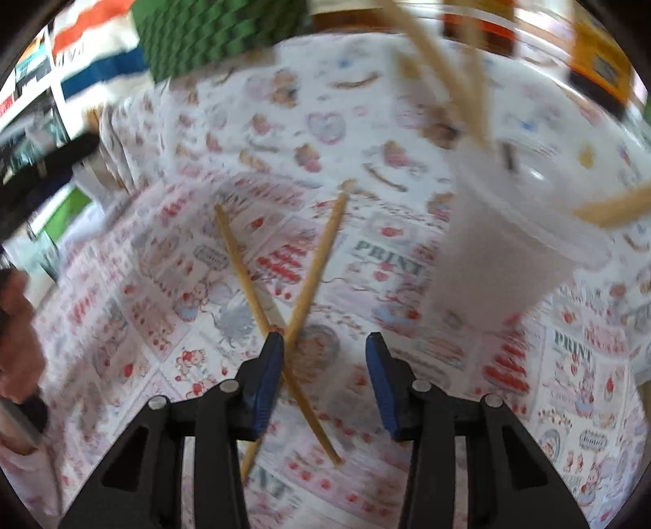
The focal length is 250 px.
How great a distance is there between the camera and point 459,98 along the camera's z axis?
0.07 m

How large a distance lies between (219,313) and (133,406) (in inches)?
3.92

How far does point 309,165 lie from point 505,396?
0.808ft

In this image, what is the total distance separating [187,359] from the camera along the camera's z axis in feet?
0.46

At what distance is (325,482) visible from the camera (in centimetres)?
9.5

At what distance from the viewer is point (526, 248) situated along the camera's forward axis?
0.239 feet

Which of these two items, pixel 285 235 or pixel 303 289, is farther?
pixel 285 235

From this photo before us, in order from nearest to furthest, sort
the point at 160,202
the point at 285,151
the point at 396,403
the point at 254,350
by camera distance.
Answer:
the point at 396,403 < the point at 254,350 < the point at 285,151 < the point at 160,202

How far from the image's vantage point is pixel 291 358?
138mm

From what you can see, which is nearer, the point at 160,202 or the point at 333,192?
the point at 333,192

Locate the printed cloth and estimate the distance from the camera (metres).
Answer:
(457, 356), 0.128 metres

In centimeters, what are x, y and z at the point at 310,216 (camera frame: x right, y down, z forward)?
(-1.2, -5.0, 20.9)

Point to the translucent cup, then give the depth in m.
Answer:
(505, 252), 0.085 m

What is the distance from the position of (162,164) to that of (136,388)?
0.39 meters

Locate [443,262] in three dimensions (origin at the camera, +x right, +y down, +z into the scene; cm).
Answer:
(7.9, -0.8, 15.1)

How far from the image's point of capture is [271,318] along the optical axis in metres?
0.15

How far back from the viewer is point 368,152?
182 mm

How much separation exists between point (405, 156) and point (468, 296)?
11.3 centimetres

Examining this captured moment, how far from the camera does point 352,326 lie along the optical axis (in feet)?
0.48
